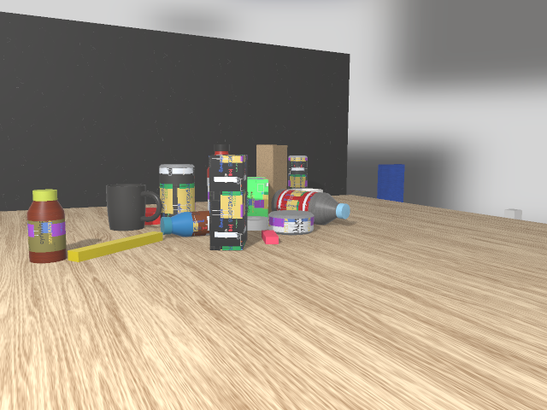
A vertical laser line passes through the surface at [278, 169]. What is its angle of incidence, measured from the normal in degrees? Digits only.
90
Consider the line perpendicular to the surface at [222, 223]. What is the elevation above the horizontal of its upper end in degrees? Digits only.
0
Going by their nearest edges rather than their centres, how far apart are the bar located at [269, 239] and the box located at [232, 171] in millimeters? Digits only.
26
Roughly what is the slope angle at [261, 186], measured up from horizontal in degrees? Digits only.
90
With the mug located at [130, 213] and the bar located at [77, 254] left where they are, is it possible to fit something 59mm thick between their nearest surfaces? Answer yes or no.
yes
